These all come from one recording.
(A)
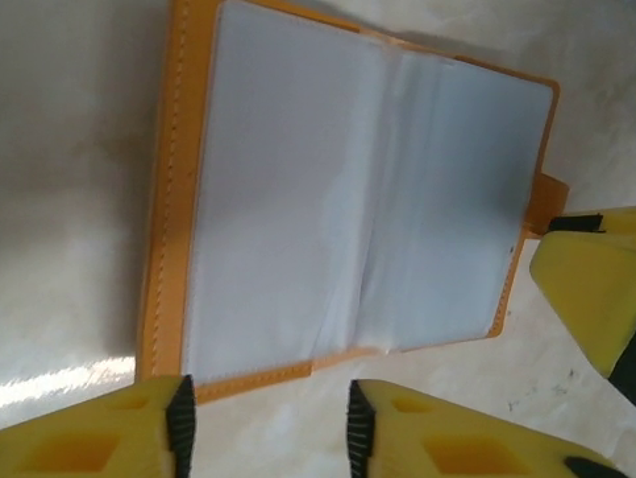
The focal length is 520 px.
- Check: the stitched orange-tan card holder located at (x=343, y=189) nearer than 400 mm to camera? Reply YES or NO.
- YES.
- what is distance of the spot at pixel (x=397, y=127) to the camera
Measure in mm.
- Roughly 155 mm.
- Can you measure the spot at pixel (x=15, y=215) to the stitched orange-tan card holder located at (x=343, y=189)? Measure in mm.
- Roughly 86 mm.
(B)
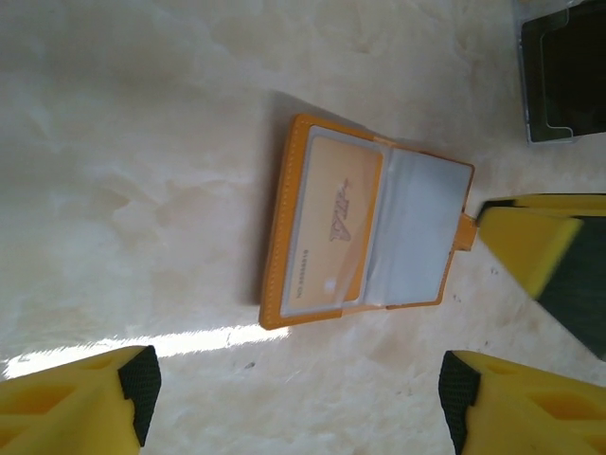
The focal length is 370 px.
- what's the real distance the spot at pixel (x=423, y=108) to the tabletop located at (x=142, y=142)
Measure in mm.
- Roughly 168 mm.
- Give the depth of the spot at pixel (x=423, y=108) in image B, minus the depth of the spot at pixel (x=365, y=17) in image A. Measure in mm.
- 77 mm.
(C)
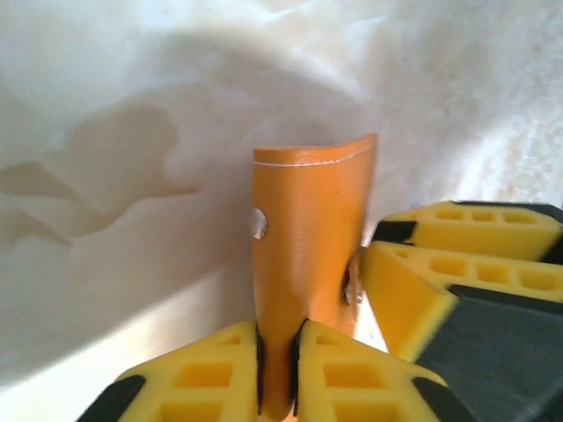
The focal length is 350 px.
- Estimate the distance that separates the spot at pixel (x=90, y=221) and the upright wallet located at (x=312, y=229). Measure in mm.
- Roughly 53 mm.
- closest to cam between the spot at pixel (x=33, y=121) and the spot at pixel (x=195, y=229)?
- The spot at pixel (x=33, y=121).
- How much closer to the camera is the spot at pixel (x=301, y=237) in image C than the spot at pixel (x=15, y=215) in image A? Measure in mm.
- 31 mm.
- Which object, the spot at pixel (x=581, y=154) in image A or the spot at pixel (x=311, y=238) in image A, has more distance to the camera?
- The spot at pixel (x=581, y=154) in image A.
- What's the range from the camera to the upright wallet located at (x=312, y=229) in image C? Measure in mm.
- Roughly 84 mm.
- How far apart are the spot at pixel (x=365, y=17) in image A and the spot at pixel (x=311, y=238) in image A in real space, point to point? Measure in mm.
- Roughly 68 mm.
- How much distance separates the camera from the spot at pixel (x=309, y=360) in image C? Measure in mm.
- Roughly 70 mm.
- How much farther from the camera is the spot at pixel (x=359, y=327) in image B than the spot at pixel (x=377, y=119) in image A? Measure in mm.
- 88 mm.
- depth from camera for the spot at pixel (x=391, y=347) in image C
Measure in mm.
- Roughly 111 mm.
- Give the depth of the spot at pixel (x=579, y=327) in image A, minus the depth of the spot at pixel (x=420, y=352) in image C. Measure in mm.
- 47 mm.
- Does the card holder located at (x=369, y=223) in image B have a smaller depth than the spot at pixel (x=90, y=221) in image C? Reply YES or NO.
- NO.
